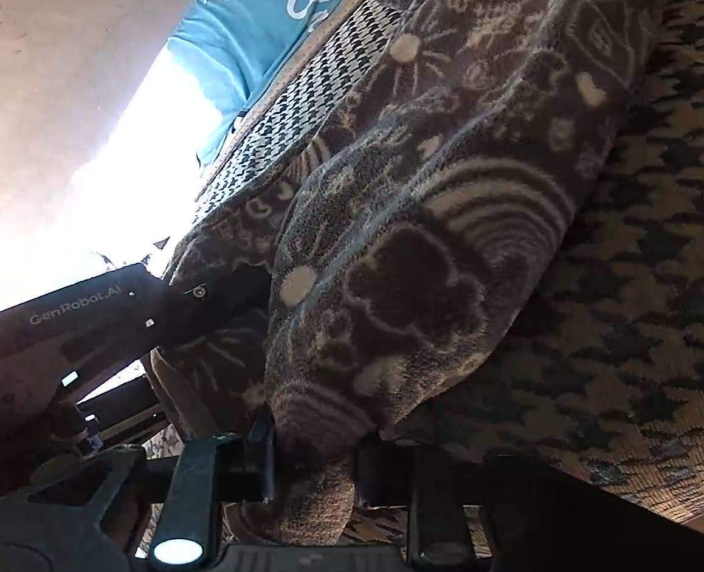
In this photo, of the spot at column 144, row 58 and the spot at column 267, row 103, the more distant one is the spot at column 144, row 58.
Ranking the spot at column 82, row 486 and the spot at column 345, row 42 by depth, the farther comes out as the spot at column 345, row 42.
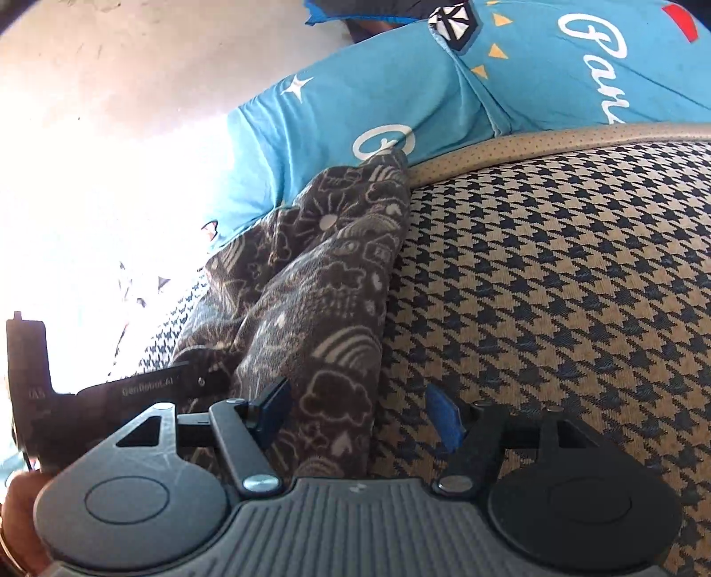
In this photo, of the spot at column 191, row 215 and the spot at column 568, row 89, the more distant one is the spot at column 191, row 215.
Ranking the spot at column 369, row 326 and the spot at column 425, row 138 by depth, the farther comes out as the spot at column 425, row 138.
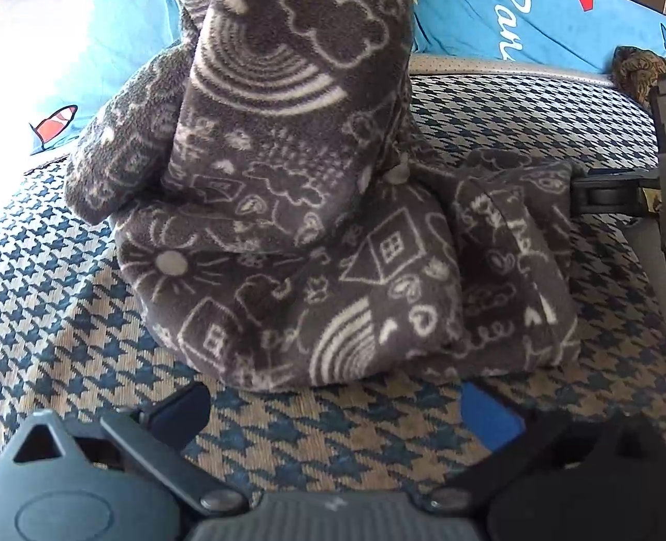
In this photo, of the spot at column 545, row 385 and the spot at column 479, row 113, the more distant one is the spot at column 479, row 113.
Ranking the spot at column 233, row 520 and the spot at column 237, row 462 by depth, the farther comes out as the spot at column 237, row 462.
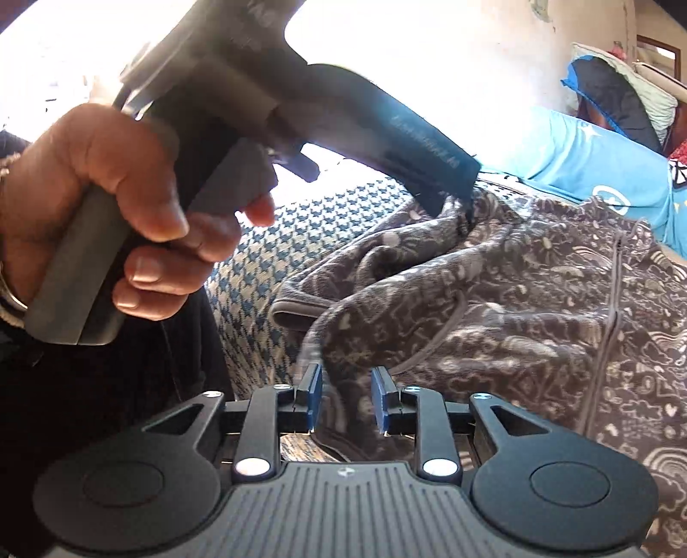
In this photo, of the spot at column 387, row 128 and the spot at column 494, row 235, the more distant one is the spot at column 494, row 235.
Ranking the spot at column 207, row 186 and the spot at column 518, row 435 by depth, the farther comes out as the spot at column 207, row 186.
